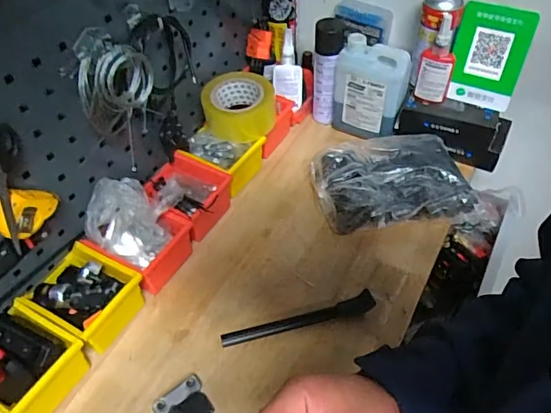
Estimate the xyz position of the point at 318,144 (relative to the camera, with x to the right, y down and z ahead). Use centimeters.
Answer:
(8.1, -11.8, 89.5)

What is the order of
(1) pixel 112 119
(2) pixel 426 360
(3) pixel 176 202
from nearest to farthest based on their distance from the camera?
(2) pixel 426 360
(1) pixel 112 119
(3) pixel 176 202

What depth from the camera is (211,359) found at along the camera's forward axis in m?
0.63

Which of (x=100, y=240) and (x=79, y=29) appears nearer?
(x=79, y=29)

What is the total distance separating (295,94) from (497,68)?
0.36 m

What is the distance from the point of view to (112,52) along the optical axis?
22.39 inches

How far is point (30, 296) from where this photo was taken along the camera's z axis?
2.123 feet

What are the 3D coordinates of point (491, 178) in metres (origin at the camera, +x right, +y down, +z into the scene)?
(0.394, -0.052, 0.844)

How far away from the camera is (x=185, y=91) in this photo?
0.80 meters

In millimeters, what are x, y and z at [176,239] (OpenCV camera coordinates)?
(-140, 46, 682)

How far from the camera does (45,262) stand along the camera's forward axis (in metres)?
0.66

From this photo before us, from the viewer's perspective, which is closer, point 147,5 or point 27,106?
point 27,106

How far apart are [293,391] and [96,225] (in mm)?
425

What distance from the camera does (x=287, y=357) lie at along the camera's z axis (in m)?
0.63

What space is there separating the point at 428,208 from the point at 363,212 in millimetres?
109

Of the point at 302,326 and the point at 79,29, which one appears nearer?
the point at 79,29

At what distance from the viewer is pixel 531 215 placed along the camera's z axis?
0.83 metres

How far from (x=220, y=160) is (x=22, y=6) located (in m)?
0.35

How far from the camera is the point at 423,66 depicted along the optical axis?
2.537 feet

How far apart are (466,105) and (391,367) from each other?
0.59 m

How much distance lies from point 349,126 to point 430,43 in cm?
20.4

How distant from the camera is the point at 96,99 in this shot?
0.59 metres

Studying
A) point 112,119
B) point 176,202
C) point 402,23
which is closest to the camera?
point 112,119
